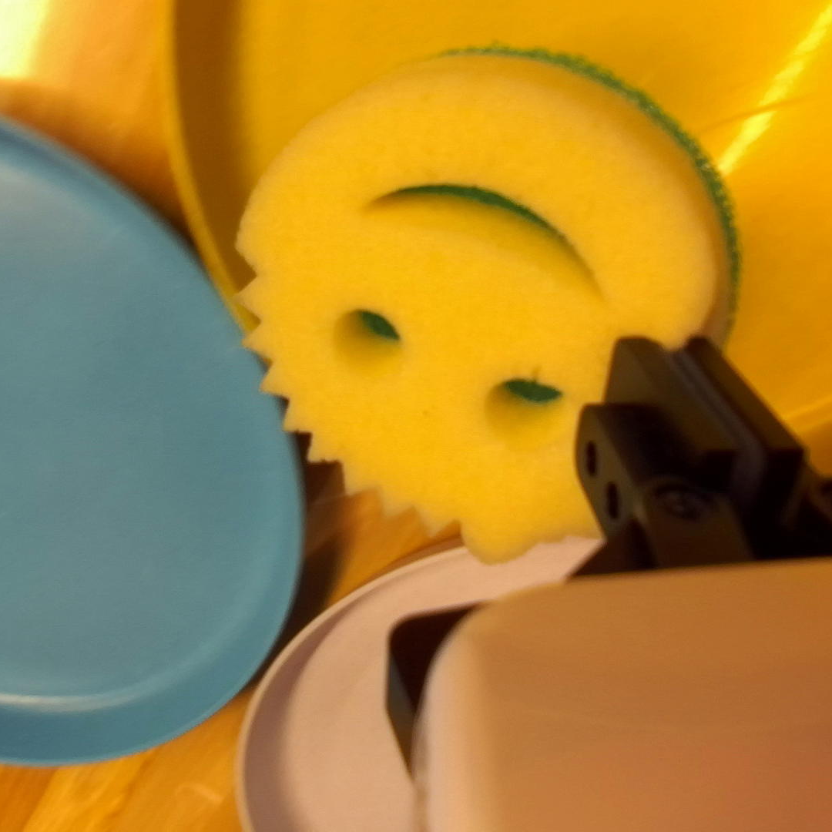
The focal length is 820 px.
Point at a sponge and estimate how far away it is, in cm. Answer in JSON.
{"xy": [488, 226], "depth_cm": 15.0}
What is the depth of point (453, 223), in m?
0.151
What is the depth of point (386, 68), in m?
0.217
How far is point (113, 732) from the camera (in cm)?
32.1
